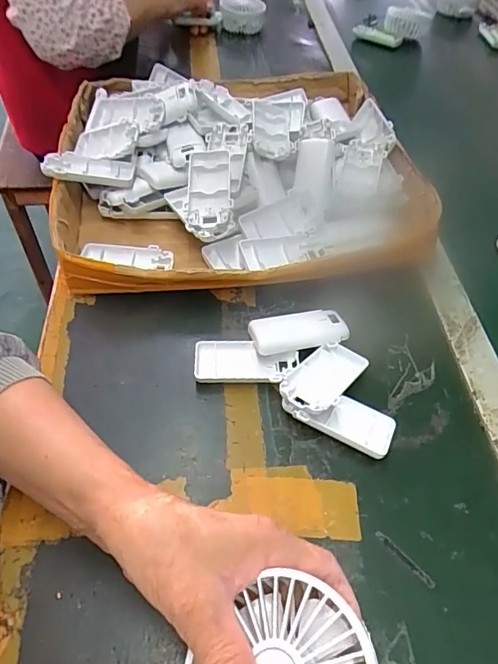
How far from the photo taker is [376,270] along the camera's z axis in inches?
19.71

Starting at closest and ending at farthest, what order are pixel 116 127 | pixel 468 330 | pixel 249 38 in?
pixel 468 330 → pixel 116 127 → pixel 249 38

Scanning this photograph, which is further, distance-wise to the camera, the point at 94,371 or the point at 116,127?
the point at 116,127

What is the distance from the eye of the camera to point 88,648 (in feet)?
1.001

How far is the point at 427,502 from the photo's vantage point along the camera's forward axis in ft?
1.228

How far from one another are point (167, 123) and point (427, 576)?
0.520m

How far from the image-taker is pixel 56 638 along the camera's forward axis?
30.7 cm

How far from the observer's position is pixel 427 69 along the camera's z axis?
935mm

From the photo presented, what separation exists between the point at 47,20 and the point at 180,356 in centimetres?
49.4

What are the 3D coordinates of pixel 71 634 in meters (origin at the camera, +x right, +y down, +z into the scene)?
(-0.117, 0.200, 0.309)

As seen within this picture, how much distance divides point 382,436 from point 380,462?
2.2 centimetres

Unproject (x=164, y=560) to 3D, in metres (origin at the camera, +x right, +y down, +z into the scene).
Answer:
(-0.040, 0.108, 0.222)

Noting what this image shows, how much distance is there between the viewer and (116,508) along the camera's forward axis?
0.797 ft

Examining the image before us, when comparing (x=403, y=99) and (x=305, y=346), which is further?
(x=403, y=99)

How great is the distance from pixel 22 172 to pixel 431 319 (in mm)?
810

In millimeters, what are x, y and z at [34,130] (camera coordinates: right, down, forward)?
(-383, -359, 837)

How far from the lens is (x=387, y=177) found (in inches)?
22.25

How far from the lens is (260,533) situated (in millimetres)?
241

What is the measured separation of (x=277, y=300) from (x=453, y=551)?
0.887ft

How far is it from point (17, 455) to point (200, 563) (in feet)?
0.451

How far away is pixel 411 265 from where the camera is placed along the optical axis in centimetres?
49.9

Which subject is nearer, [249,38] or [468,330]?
[468,330]

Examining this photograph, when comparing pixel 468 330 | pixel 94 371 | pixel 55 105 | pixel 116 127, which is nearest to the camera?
pixel 94 371
